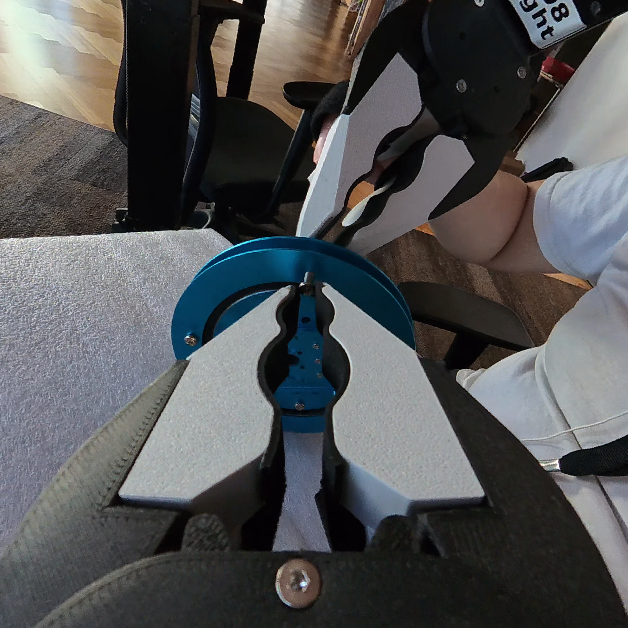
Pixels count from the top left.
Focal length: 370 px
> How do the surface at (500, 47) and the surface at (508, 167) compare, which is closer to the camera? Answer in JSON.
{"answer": "surface at (500, 47)"}
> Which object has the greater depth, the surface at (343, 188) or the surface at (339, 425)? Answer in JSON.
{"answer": "surface at (343, 188)"}
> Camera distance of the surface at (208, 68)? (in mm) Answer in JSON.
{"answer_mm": 688}
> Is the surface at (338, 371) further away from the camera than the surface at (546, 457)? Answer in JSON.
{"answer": false}
